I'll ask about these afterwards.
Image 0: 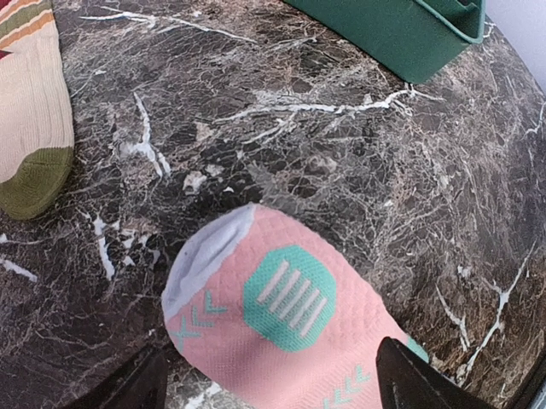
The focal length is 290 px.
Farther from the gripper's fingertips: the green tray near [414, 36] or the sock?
green tray
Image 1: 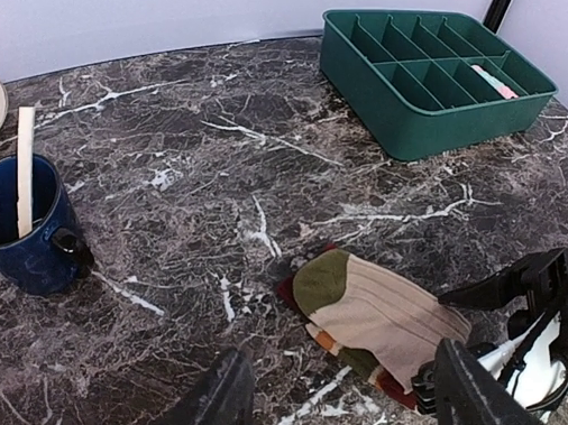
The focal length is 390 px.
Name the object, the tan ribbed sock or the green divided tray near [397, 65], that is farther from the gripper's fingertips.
green divided tray
